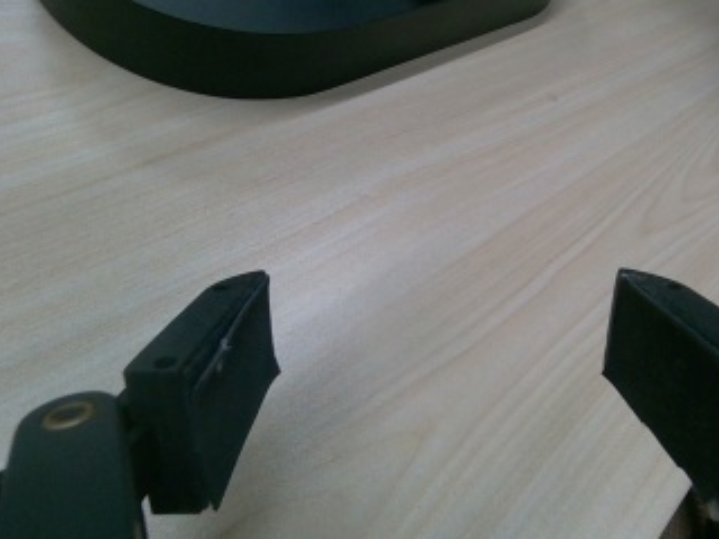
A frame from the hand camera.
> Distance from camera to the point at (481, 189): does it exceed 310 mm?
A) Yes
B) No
B
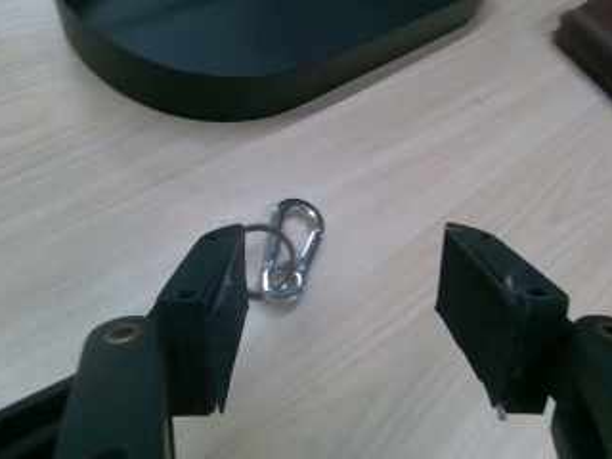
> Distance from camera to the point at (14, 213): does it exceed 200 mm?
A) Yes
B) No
B
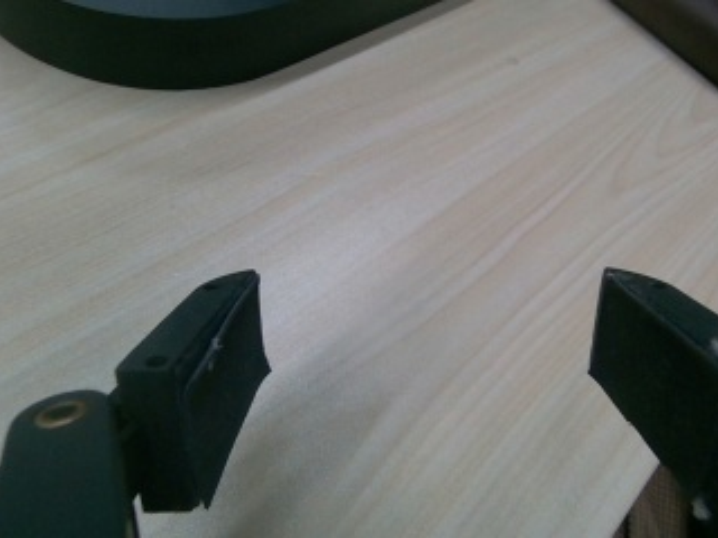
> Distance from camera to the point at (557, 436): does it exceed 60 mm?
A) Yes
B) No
A
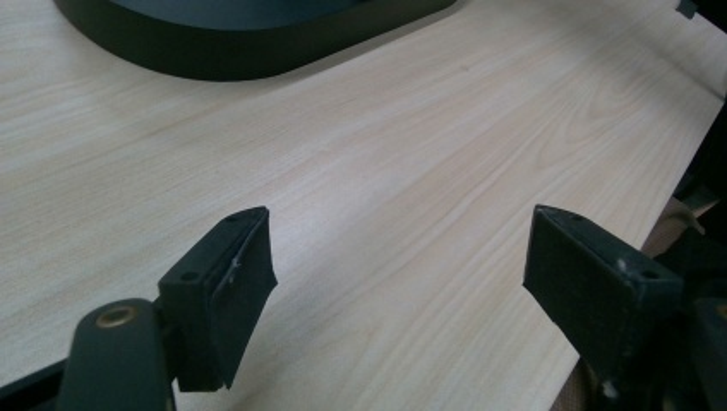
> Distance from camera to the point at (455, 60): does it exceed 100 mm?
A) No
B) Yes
B
